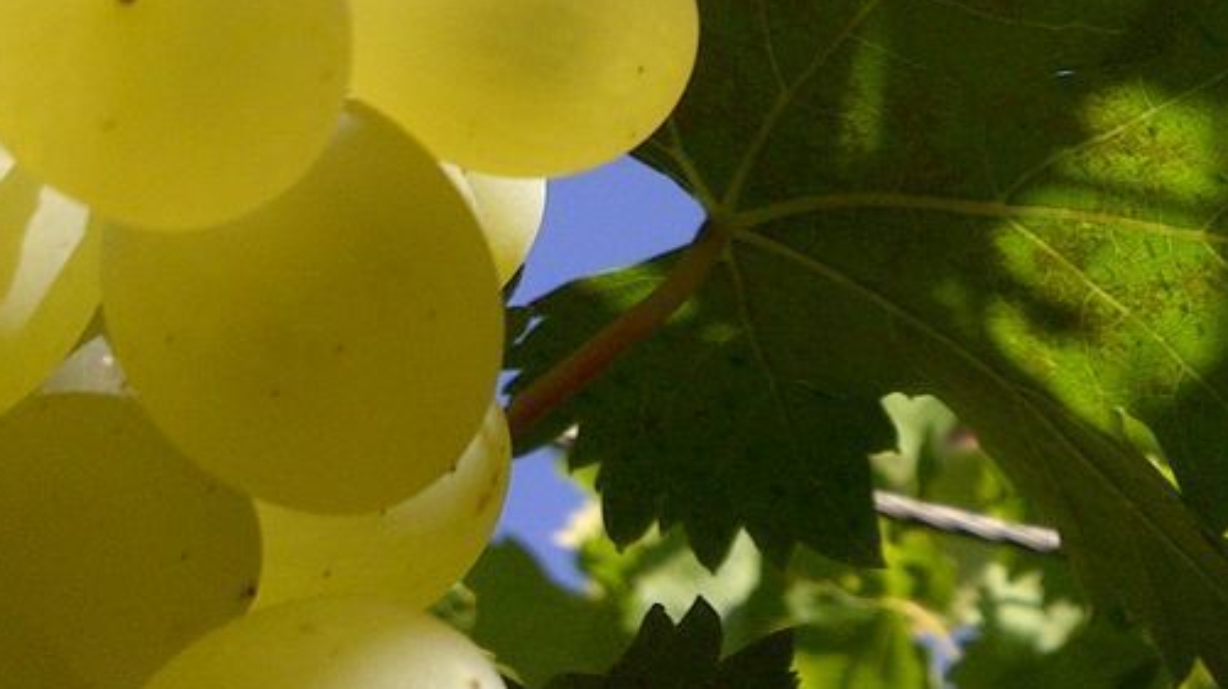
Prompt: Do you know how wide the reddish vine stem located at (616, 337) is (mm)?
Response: 2 mm

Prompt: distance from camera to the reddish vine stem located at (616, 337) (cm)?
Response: 25.8 cm

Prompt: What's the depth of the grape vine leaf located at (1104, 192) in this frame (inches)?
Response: 10.5 in

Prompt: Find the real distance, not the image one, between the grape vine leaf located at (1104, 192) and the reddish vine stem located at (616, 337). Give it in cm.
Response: 3.4 cm

